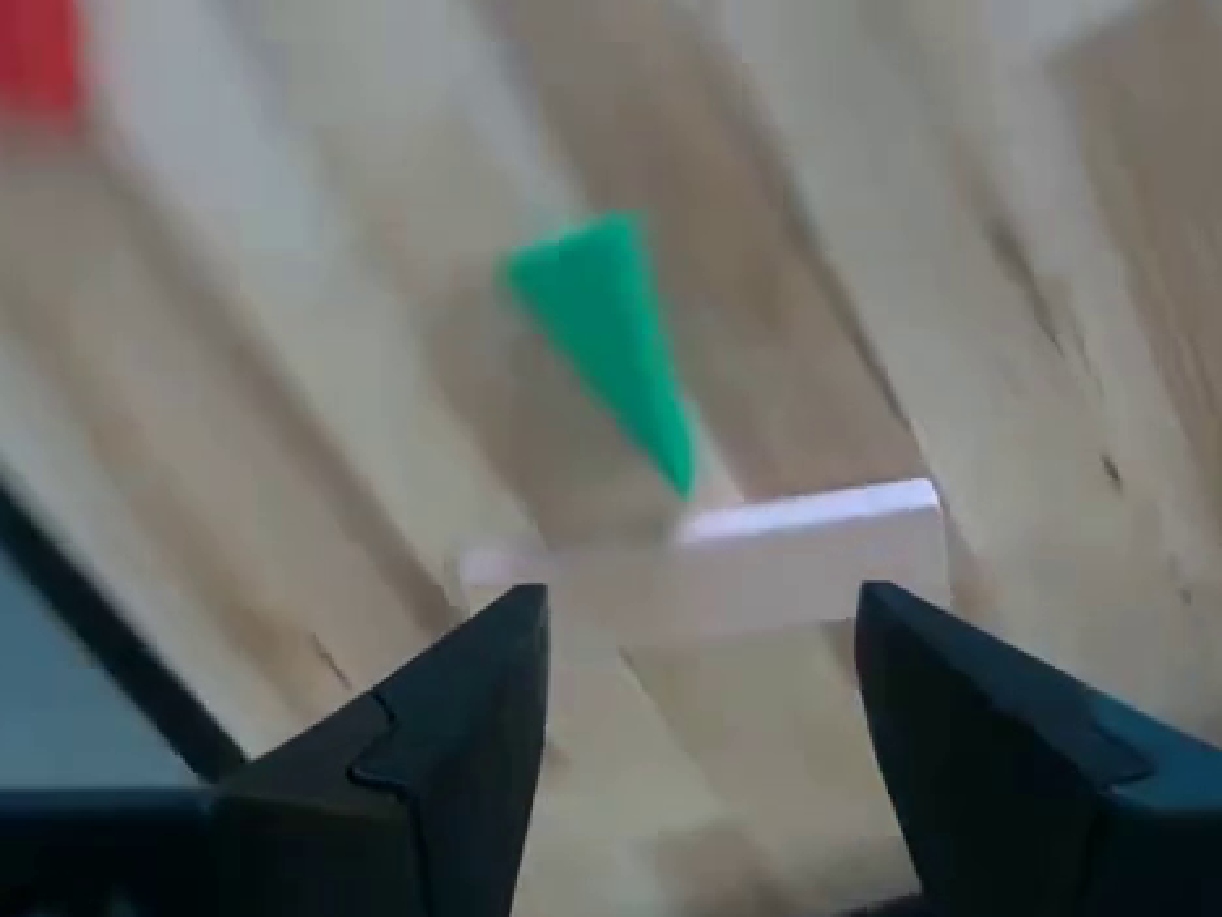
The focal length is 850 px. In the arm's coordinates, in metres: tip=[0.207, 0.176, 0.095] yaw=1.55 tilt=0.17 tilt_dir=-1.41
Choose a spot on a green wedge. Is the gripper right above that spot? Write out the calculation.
Green wedge: pixel (604, 330)
Spot straight below the gripper: (752, 384)
Gap right in the image ≈ -0.031 m
Gap up in the image ≈ 0.017 m
Image right, in the arm's axes = (cos(yaw), sin(yaw)) = (cos(1.55), sin(1.55)) = (0.021, 1.000)
Image up, in the arm's axes = (-sin(yaw), cos(yaw)) = (-1.000, 0.021)
Move = gap right × image right + gap up × image up = -0.031 × (0.021, 1.000) + 0.017 × (-1.000, 0.021) = (-0.018, -0.031) m
Goal = tip + move = (0.207, 0.176) + (-0.018, -0.031) = (0.189, 0.145) m
Distance to move = √((-0.018)² + (-0.031)²) = 0.036 m
Lined up (within 0.02 m)? 0.036 ≥ 0.02, so no
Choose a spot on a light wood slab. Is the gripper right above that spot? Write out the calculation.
Light wood slab: pixel (735, 565)
Spot straight below the gripper: (752, 384)
Gap right in the image ≈ -0.002 m
Gap up in the image ≈ -0.050 m
Image right, in the arm's axes = (cos(yaw), sin(yaw)) = (cos(1.55), sin(1.55)) = (0.021, 1.000)
Image up, in the arm's axes = (-sin(yaw), cos(yaw)) = (-1.000, 0.021)
Move = gap right × image right + gap up × image up = -0.002 × (0.021, 1.000) + (-0.050) × (-1.000, 0.021) = (0.050, -0.003) m
Goal = tip + move = (0.207, 0.176) + (0.050, -0.003) = (0.257, 0.173) m
Distance to move = √(0.050² + (-0.003)²) = 0.050 m
Lined up (within 0.02 m)? 0.050 ≥ 0.02, so no
